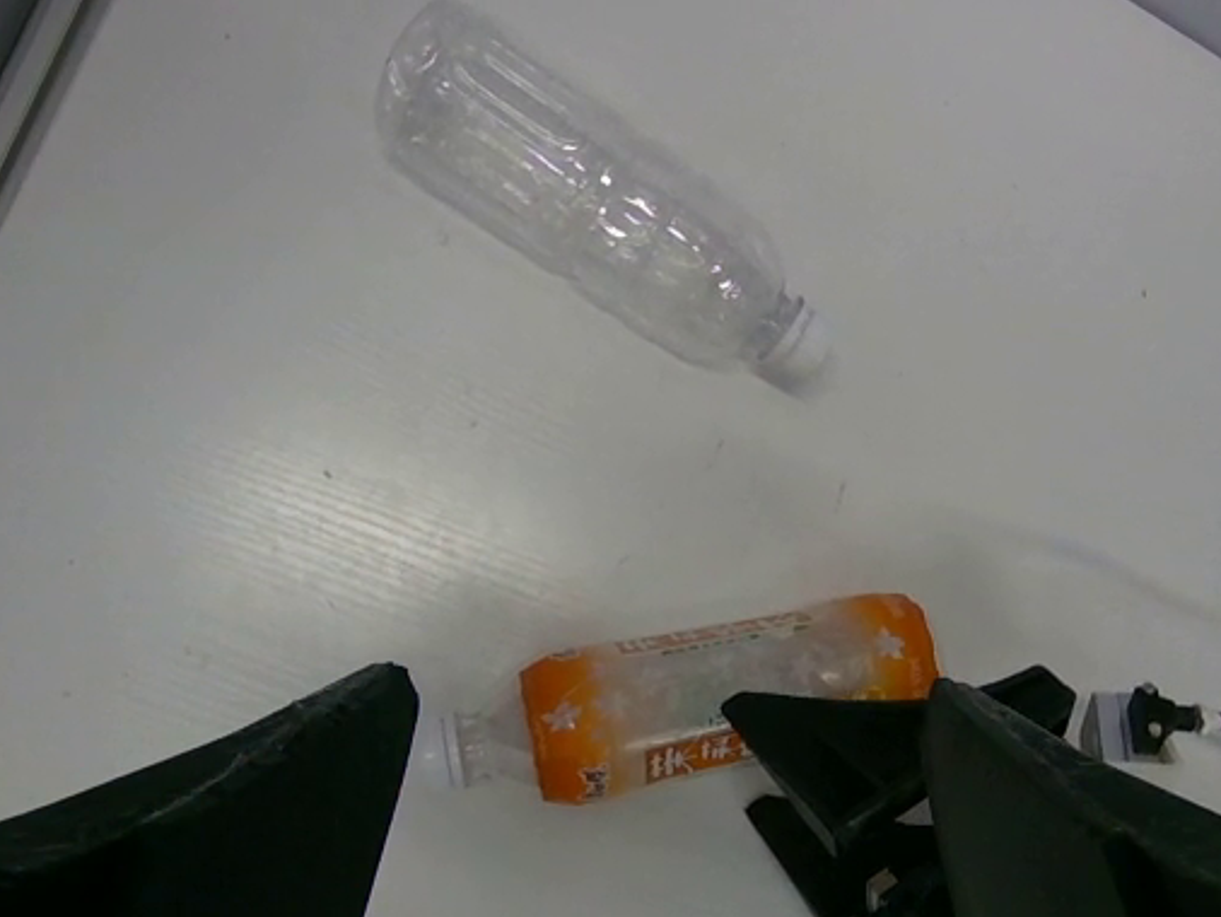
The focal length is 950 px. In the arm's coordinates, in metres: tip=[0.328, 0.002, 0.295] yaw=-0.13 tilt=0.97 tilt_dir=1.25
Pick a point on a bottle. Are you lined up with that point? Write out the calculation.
Bottle: at (491, 133)
Spot straight below the gripper: (530, 662)
Gap right in the picture ≈ -0.020 m
Gap up in the picture ≈ 0.214 m
Picture right, in the arm's axes = (cos(yaw), sin(yaw)) = (cos(-0.13), sin(-0.13)) = (0.992, -0.130)
Picture up, in the arm's axes = (-sin(yaw), cos(yaw)) = (0.130, 0.992)
Move = gap right × picture right + gap up × picture up = -0.020 × (0.992, -0.130) + 0.214 × (0.130, 0.992) = (0.008, 0.215) m
Goal = tip + move = (0.328, 0.002) + (0.008, 0.215) = (0.336, 0.217) m
Length of the move = √(0.008² + 0.215²) = 0.215 m
Lined up (within 0.02 m)? 0.215 ≥ 0.02, so no
